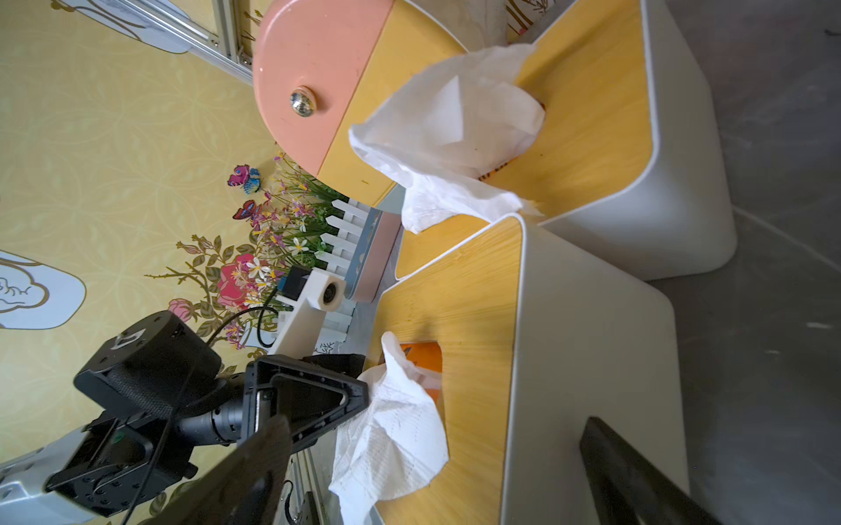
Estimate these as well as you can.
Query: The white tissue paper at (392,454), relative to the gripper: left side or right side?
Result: Left
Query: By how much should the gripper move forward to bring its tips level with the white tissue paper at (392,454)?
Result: ~0.037 m
